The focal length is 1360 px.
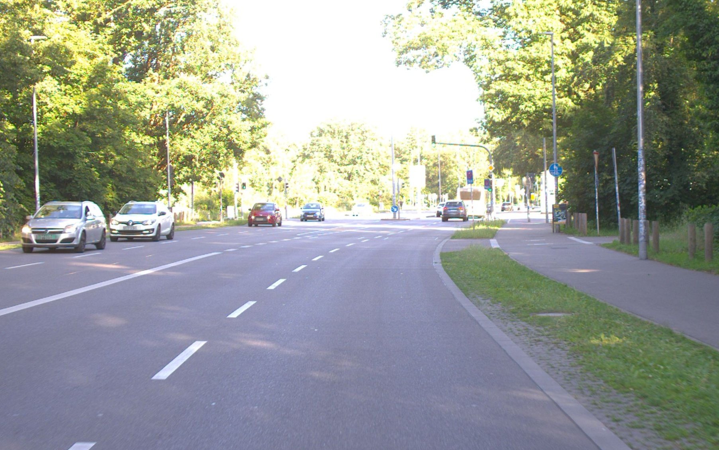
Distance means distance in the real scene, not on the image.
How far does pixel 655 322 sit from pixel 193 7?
6312cm

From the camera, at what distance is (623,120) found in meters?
55.6

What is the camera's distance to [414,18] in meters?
72.6

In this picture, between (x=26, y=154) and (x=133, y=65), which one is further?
(x=133, y=65)

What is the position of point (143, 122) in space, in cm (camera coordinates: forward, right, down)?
(7790, -1237, -582)

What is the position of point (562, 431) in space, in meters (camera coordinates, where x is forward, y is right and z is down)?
(9.05, 1.35, 1.36)

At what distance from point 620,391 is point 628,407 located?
0.69 metres

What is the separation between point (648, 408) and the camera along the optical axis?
32.7 feet

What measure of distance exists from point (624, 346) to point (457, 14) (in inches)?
2410

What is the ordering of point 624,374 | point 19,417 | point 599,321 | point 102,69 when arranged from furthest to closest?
1. point 102,69
2. point 599,321
3. point 624,374
4. point 19,417

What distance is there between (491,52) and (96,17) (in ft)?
77.0

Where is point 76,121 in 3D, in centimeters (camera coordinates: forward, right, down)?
(7309, -1516, -553)

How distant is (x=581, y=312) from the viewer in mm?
17913

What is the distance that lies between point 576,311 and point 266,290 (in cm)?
647

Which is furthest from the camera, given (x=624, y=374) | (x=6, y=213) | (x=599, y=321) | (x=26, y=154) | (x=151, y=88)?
(x=151, y=88)

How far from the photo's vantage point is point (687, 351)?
13.3 meters

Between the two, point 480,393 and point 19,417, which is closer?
point 19,417

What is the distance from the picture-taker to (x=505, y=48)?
2850 inches

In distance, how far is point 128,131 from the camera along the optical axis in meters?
73.8

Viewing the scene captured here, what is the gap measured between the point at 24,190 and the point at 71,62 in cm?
620

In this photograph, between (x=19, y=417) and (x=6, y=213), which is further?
(x=6, y=213)

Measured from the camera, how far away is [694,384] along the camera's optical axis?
10871 millimetres

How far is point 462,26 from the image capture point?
71044 millimetres
